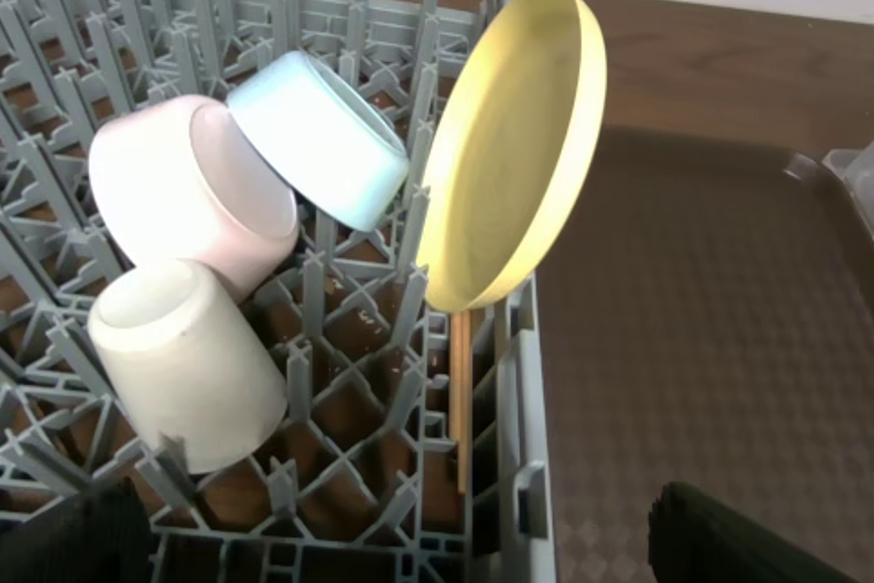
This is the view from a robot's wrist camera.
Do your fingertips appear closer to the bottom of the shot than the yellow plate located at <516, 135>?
Yes.
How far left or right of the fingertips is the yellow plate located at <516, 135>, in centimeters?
7.0 centimeters to the right, roughly.
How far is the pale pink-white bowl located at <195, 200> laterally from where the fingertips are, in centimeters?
About 9.6 centimeters to the left.
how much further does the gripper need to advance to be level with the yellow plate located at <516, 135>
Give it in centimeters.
28.7 centimeters.
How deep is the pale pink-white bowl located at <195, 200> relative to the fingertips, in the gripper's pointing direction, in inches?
Something like 7.9 inches.
